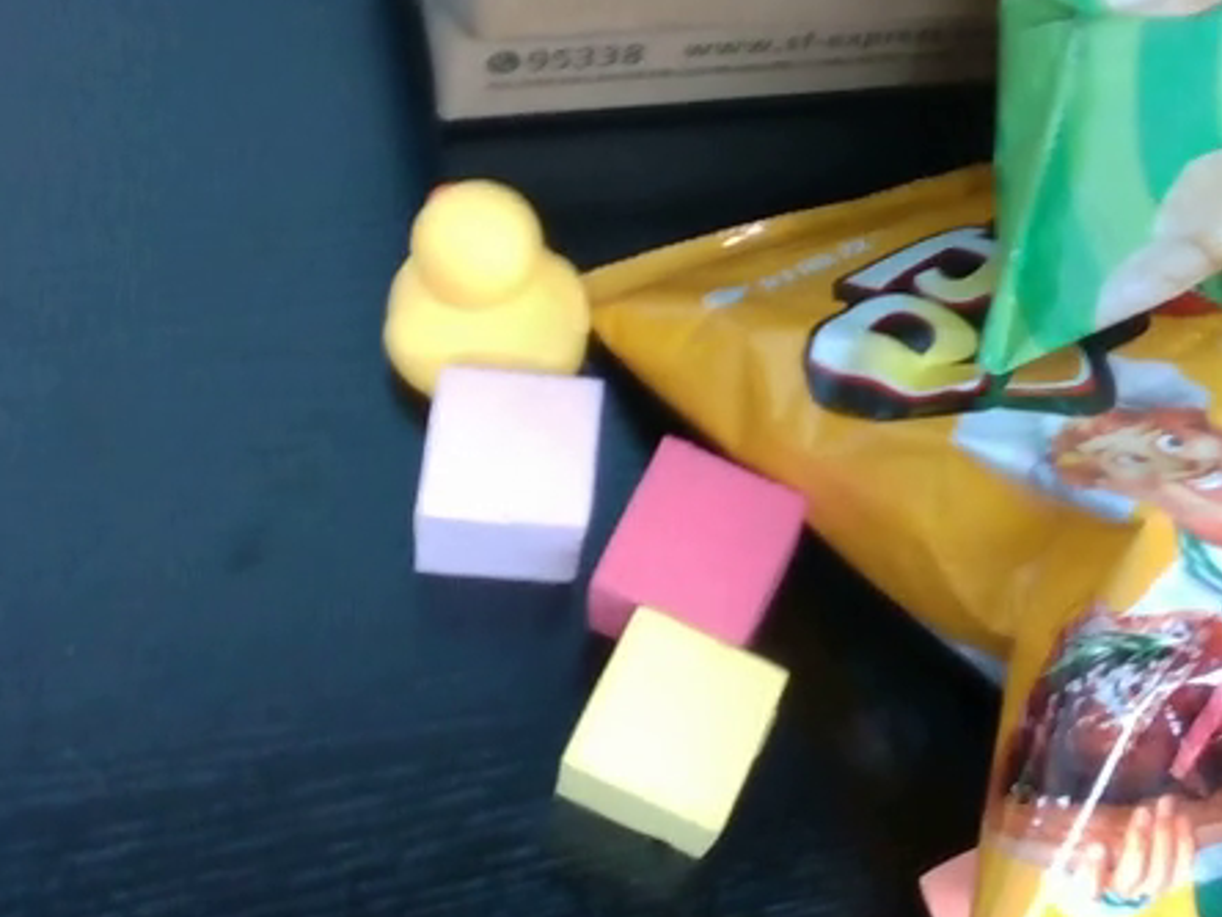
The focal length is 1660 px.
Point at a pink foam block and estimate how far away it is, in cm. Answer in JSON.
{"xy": [703, 546], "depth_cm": 36.4}
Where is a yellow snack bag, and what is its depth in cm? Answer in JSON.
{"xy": [1204, 535], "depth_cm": 30.4}
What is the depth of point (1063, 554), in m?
0.317
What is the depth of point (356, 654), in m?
0.375
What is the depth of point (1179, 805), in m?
0.293
